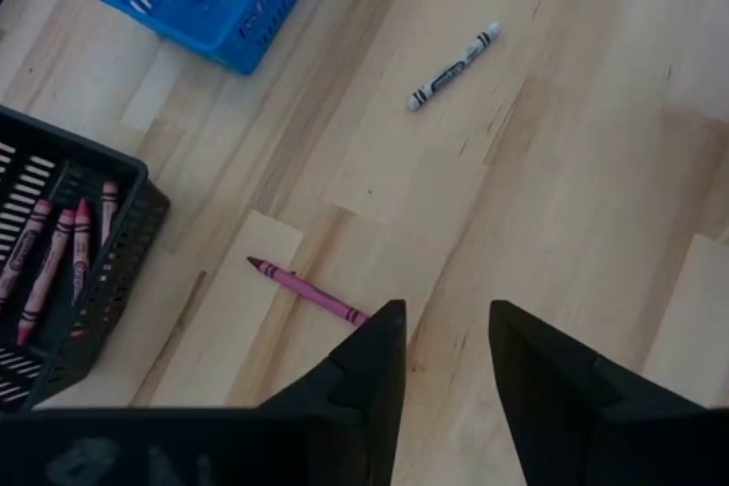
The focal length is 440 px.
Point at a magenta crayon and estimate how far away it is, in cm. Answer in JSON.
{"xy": [65, 222], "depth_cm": 29.2}
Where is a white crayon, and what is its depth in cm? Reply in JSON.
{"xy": [436, 83], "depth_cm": 29.7}
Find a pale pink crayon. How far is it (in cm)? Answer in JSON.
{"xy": [340, 309], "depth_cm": 27.9}
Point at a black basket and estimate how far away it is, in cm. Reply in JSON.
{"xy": [58, 168], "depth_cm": 29.9}
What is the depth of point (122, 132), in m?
0.309
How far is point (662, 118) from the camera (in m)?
0.293
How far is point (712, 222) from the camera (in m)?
0.281
